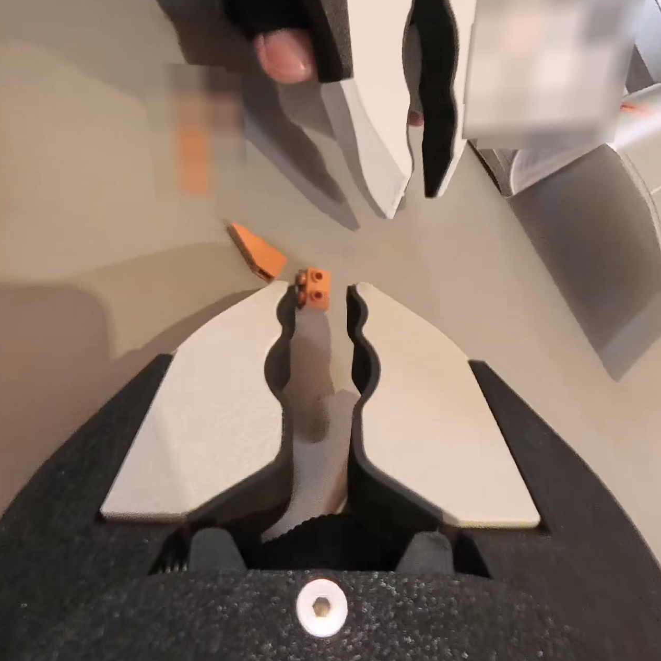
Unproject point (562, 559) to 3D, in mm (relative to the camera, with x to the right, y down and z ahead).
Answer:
(33, 32, 61)

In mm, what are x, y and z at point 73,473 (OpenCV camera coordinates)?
(-42, 23, 69)

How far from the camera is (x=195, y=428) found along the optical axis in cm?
7.7

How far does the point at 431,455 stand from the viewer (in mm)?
75

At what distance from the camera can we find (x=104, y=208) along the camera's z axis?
145mm

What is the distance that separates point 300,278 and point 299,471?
72 millimetres

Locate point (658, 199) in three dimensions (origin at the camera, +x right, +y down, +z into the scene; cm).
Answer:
(14.6, -5.9, 18.8)

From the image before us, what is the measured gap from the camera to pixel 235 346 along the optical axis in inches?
3.85

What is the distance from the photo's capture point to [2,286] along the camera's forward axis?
0.417 feet

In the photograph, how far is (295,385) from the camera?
158mm

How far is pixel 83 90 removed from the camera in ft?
0.498

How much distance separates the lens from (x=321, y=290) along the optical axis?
163 millimetres

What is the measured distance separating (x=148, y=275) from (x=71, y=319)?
0.028 metres

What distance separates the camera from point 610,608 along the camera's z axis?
0.056 meters
